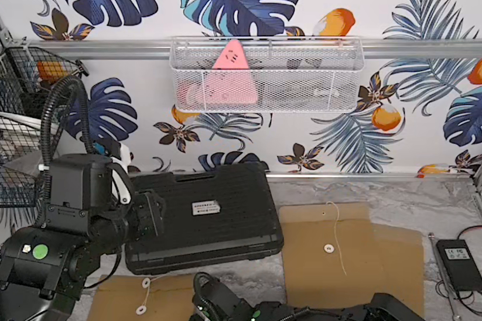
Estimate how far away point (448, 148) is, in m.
1.216
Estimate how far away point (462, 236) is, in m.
1.101
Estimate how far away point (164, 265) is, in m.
0.996
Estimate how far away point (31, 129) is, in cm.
81.0
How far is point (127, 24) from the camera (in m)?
0.929
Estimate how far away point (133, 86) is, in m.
1.068
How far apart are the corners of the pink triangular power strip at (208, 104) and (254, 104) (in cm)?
9.6
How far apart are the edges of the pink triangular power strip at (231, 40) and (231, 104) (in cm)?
12.9
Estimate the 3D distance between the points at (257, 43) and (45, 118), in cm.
62.0
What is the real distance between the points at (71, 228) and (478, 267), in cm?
91.8
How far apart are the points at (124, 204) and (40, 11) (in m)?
0.583
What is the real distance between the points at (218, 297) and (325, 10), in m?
0.630
